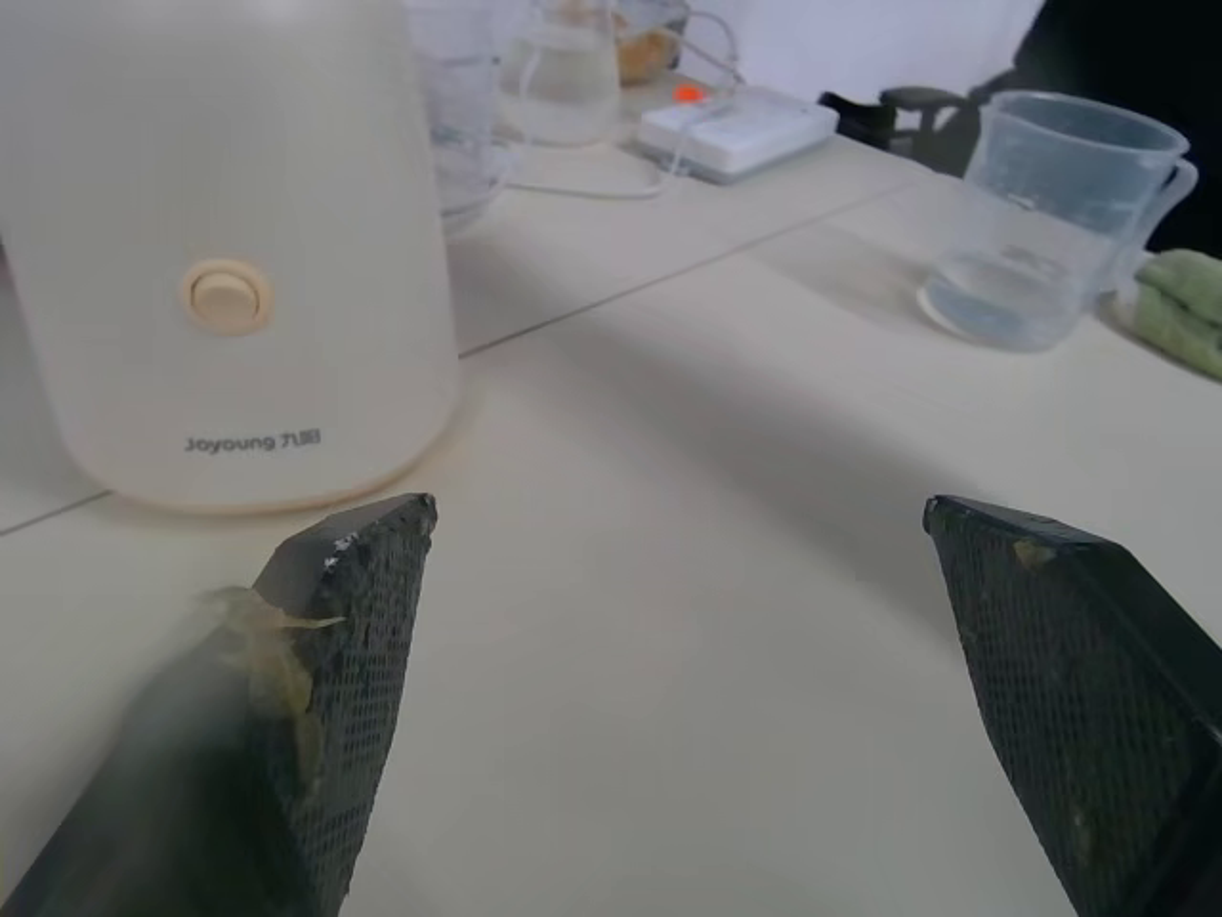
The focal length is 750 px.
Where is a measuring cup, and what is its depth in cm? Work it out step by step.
Location: (1051, 230)
Edge pixels: (963, 194), (1126, 253)
Size in the image = sqrt((1126 - 963)^2 + (253 - 194)^2) = 173 px
True size ≈ 8.4 cm
Distance = focal length * true size / size in the image = 750 * 8.4 / 173 = 36.4 cm
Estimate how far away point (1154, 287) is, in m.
0.435
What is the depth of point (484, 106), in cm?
43.9
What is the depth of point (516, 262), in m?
0.410
